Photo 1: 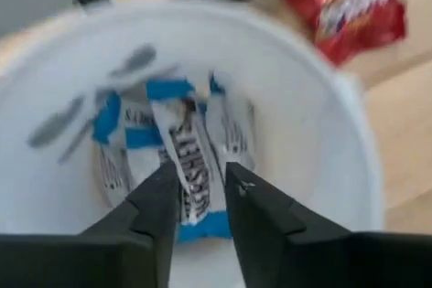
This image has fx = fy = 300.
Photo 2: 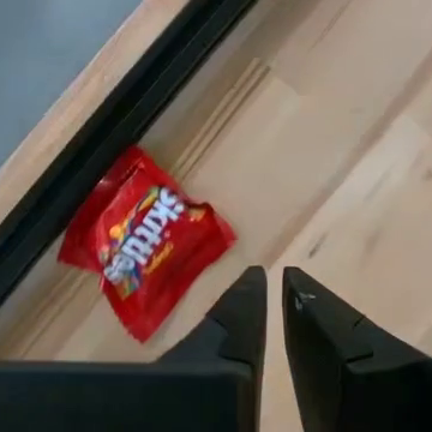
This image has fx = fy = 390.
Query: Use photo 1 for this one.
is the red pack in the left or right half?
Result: right
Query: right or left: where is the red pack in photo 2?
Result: left
